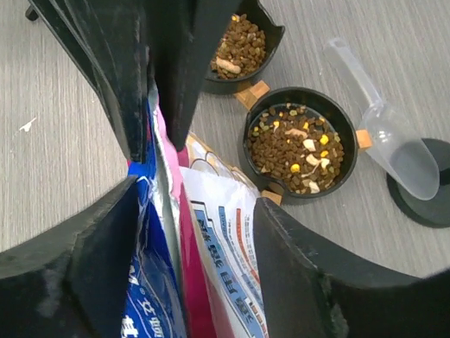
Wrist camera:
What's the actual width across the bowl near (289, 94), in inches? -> Around 5 inches.
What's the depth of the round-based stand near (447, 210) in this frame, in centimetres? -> Around 43 centimetres.
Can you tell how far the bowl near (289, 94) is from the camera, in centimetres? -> Around 43 centimetres.
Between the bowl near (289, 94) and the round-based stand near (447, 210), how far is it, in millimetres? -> Around 229 millimetres.
